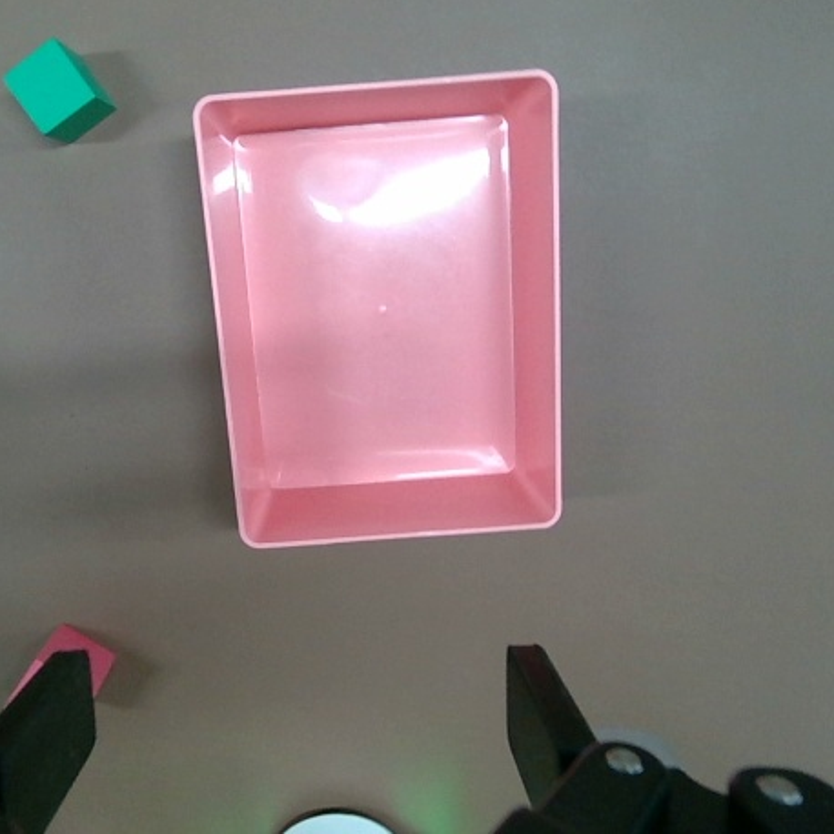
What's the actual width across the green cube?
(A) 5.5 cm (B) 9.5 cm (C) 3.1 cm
A
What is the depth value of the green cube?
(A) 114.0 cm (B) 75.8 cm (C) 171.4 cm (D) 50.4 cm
D
